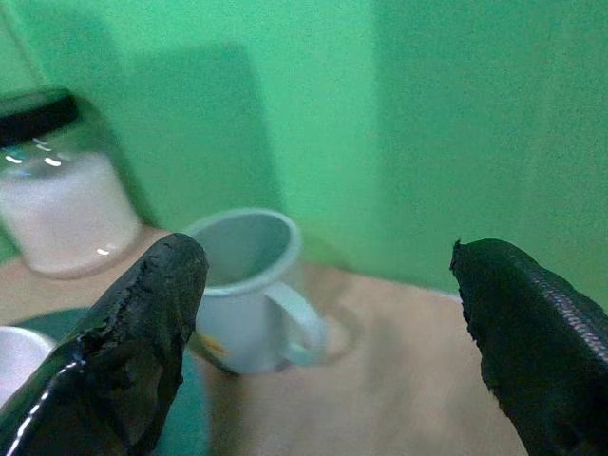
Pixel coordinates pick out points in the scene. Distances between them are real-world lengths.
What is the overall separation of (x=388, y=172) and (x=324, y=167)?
0.151 feet

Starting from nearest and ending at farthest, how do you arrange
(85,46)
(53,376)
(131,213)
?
1. (53,376)
2. (85,46)
3. (131,213)

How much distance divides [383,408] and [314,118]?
0.597 ft

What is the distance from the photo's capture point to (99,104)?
35.7 centimetres

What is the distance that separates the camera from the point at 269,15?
23.1 centimetres

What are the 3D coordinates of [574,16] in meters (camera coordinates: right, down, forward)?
(0.114, -0.088, 0.162)

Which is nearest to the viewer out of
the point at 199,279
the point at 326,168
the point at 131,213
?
the point at 199,279

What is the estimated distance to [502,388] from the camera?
80 millimetres

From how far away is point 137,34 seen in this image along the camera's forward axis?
0.29 metres

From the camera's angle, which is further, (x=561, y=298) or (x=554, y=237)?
(x=554, y=237)

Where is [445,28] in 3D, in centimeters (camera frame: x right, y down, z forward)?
(6.9, -9.6, 18.8)

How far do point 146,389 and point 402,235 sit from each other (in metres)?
0.22

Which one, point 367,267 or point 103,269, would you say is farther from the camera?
point 103,269

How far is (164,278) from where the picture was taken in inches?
2.97

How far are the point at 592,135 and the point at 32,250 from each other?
43.0 cm

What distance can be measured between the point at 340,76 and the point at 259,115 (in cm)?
7.1

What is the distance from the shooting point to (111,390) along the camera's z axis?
6.0cm

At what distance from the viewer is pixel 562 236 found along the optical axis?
21.4cm

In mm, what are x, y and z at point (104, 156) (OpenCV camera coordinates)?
(-192, -65, 367)

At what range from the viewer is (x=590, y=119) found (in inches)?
7.05

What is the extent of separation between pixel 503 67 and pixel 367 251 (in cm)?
15.0

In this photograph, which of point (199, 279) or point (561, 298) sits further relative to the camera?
point (199, 279)

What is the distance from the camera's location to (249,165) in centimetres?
30.4
